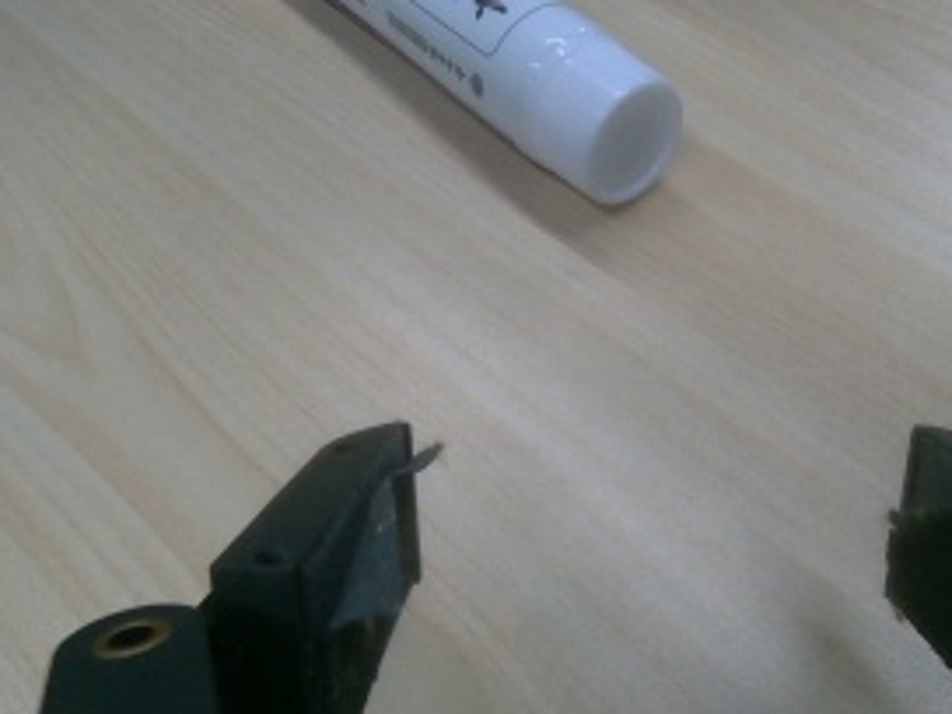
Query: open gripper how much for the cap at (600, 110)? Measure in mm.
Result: The physical width of the cap at (600, 110) comes out to 31 mm.
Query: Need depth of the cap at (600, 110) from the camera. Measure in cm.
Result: The cap at (600, 110) has a depth from the camera of 14.8 cm.
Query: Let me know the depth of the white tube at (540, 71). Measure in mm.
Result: In this image, the depth of the white tube at (540, 71) is roughly 152 mm.
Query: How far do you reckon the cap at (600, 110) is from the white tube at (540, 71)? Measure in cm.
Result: The distance of the cap at (600, 110) from the white tube at (540, 71) is about 1.6 cm.
